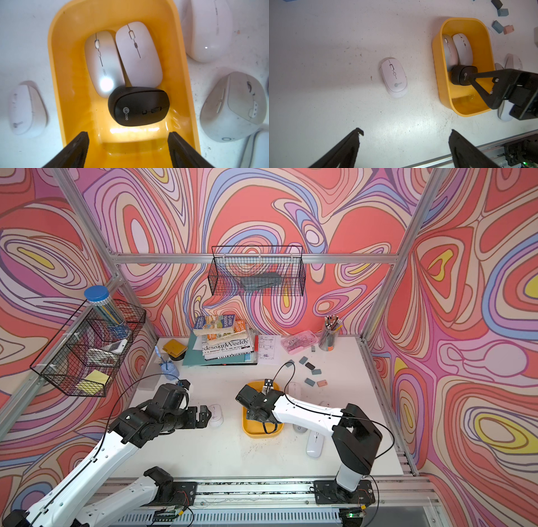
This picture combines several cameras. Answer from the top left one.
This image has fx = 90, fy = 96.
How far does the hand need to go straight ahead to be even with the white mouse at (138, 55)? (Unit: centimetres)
Something like 9.6 cm.
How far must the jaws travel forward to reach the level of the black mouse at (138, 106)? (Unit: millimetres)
The black mouse at (138, 106) is 48 mm ahead.
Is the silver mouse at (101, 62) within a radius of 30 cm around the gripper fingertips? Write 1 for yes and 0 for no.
1
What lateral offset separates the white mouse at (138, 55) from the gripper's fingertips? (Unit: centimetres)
That's 1.1 cm to the right.
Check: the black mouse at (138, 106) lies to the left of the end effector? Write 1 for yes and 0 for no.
0
